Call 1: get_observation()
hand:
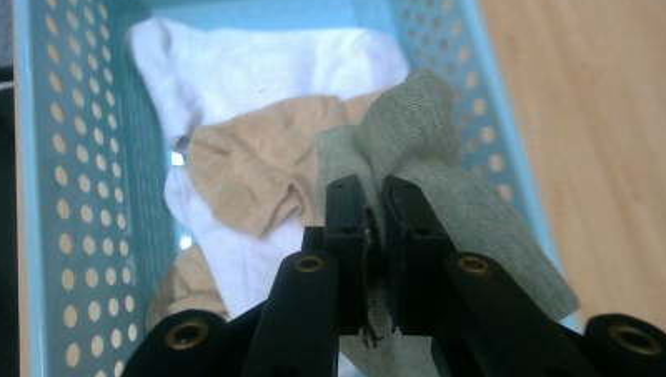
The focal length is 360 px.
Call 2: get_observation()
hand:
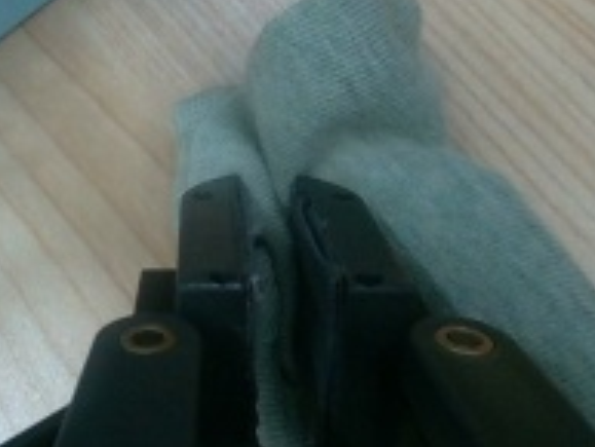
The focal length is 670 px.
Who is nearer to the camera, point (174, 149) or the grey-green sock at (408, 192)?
The grey-green sock at (408, 192).
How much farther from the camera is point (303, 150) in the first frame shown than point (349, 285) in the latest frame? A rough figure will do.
14 centimetres.
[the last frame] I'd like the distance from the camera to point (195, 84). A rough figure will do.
13 centimetres.
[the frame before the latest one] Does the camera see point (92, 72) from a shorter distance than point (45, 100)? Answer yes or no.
No.
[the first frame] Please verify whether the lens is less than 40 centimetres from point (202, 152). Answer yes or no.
Yes.
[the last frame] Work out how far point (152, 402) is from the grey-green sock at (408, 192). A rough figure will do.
4 centimetres.
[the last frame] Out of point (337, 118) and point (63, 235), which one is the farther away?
Point (63, 235).
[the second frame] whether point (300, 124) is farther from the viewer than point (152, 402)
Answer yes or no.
Yes.
